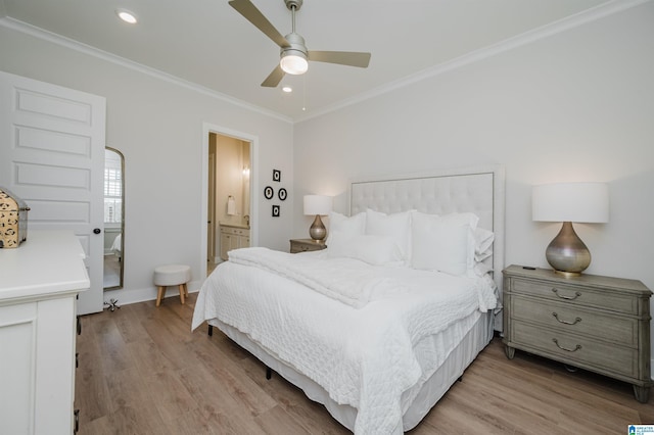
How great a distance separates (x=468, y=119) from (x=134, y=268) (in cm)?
416

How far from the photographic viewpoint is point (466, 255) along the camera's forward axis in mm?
2338

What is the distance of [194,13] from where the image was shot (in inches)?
91.9

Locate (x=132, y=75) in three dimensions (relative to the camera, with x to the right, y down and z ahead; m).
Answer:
(-2.28, -1.67, 3.24)

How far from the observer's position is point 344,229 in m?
3.20

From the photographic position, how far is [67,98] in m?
2.71

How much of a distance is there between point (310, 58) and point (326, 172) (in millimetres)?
2328

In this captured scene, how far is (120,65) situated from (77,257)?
128 inches

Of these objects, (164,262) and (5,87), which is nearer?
(5,87)

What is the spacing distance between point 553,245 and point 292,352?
2151 mm

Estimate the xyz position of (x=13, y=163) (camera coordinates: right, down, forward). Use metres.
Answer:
(-2.83, -0.49, 2.50)

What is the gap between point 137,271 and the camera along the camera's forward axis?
3.35 m

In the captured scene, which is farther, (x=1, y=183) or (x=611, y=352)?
(x=1, y=183)

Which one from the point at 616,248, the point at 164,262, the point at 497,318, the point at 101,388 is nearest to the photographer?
the point at 101,388

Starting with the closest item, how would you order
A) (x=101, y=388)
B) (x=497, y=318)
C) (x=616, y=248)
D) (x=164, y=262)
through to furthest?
(x=101, y=388)
(x=616, y=248)
(x=497, y=318)
(x=164, y=262)

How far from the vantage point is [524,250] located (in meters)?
2.55

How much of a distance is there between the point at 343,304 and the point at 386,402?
1.54 feet

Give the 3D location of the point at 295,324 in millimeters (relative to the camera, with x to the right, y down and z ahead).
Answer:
(-178, 610, 1579)

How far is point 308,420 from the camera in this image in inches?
61.1

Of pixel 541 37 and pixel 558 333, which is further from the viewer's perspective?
pixel 541 37

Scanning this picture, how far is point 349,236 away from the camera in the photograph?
3.03m

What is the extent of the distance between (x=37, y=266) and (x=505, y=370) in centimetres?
274

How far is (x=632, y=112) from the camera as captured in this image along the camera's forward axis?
210cm
